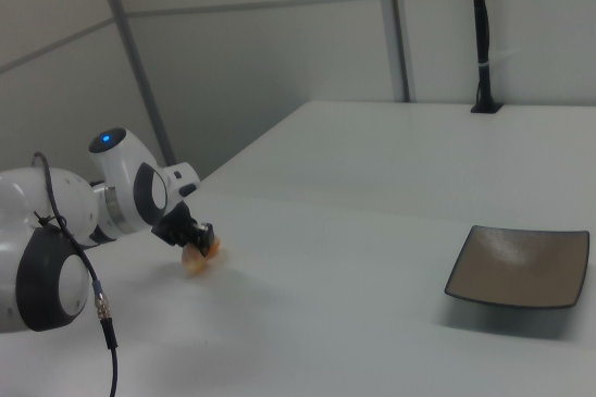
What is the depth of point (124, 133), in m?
1.121
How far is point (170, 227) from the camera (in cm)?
126.8
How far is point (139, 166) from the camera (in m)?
1.122
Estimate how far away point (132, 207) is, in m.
1.080
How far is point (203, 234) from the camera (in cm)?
130.2
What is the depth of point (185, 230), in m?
1.308
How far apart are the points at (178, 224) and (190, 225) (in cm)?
3.0
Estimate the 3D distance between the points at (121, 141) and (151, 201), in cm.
11.4
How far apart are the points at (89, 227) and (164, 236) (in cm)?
46.7
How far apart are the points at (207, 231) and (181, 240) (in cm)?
8.2
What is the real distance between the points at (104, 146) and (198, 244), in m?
0.309
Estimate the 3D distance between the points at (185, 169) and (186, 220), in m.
0.101
